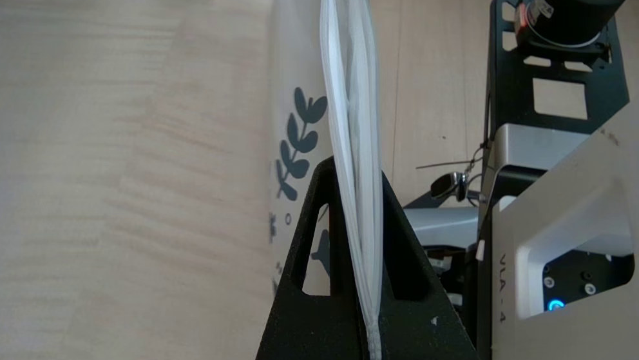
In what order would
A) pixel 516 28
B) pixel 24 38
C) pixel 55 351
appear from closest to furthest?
pixel 55 351 → pixel 24 38 → pixel 516 28

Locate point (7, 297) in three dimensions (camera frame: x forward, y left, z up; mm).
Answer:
(208, 159, -60)

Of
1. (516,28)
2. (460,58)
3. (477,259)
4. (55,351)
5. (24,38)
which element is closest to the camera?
(55,351)

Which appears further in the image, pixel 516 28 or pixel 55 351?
pixel 516 28

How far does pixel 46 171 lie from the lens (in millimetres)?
240

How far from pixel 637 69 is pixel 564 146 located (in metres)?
1.151

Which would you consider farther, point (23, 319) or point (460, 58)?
point (460, 58)

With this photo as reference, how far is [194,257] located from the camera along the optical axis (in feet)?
0.737

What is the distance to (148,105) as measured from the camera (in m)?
0.267

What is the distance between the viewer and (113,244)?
0.224 meters

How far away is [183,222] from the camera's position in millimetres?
233

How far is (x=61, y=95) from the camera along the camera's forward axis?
0.266 meters

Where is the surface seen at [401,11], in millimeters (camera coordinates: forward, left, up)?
(1340, -260, 534)

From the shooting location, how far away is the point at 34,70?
0.273 m

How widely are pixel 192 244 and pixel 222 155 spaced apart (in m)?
0.057

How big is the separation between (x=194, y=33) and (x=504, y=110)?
342 mm

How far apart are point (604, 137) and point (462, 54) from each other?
1.120 m

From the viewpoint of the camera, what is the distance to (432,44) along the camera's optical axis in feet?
4.251

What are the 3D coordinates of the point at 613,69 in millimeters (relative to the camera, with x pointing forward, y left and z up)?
(496, -344, 129)

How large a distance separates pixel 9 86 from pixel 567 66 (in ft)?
1.813

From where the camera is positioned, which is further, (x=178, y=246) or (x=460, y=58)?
(x=460, y=58)

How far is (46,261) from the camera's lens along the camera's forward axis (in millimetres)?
217

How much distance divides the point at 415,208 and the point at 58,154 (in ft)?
2.198
